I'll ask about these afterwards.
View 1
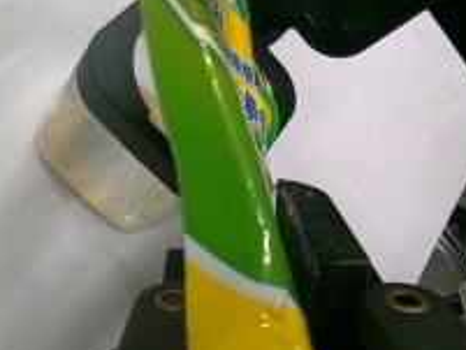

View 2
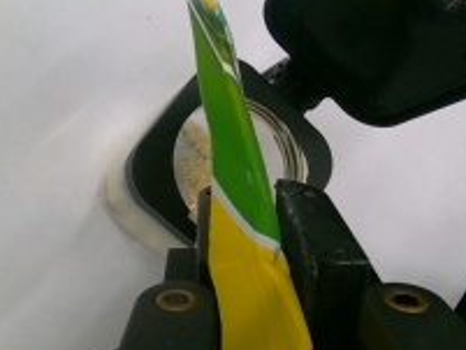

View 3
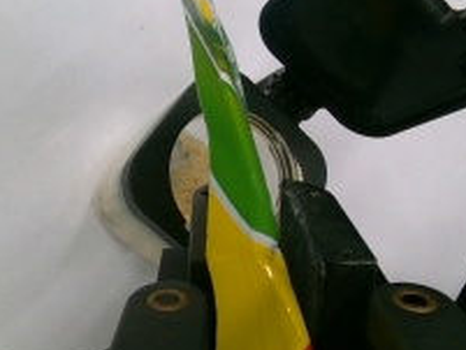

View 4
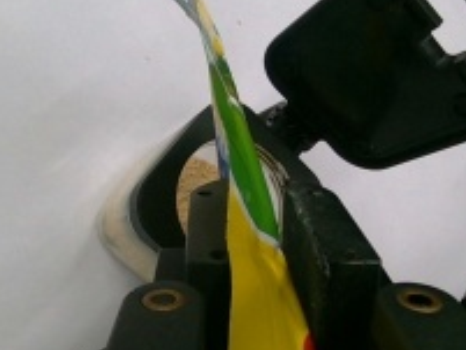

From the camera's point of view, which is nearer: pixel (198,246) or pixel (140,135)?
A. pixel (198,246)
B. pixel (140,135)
A.
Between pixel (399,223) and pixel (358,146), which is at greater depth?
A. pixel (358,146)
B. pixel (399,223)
B.
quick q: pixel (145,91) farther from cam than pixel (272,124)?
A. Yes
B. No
A.
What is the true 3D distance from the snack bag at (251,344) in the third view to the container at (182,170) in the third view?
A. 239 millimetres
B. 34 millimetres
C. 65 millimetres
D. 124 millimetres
D.
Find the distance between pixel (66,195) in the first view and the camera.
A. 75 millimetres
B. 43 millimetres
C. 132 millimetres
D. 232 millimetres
D.
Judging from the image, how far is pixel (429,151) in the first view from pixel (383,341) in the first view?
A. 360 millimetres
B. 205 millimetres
A.
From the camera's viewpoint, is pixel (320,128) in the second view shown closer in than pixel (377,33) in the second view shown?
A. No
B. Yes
A.
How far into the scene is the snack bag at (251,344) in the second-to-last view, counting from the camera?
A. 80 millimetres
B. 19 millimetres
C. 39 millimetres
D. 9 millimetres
A.
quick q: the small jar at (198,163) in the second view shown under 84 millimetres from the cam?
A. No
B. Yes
A.
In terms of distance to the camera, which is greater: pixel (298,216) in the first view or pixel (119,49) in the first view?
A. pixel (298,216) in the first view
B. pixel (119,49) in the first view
B.
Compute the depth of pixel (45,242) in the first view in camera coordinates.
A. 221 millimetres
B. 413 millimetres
A.
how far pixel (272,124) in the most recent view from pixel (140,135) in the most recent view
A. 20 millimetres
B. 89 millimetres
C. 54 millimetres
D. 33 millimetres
B.
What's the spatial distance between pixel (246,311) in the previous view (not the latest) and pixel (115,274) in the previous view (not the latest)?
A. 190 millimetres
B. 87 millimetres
A.
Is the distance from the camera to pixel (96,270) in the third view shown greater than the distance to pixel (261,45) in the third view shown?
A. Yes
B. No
B.
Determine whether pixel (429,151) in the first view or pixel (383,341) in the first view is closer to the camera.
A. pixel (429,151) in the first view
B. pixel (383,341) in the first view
B.
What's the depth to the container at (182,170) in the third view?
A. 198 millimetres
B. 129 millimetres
A.
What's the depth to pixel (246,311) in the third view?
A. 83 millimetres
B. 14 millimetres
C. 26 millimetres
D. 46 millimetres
A.
